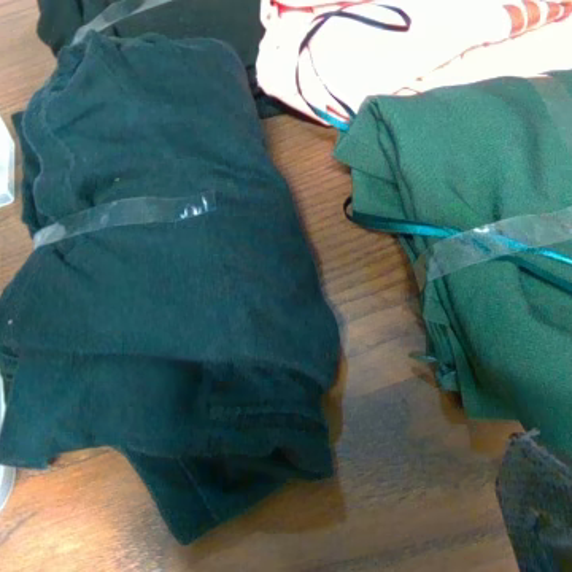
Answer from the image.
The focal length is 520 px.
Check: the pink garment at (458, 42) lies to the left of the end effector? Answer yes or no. no
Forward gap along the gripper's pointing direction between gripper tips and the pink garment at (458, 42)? The axial distance from the jaws to the pink garment at (458, 42) is 19.9 cm.
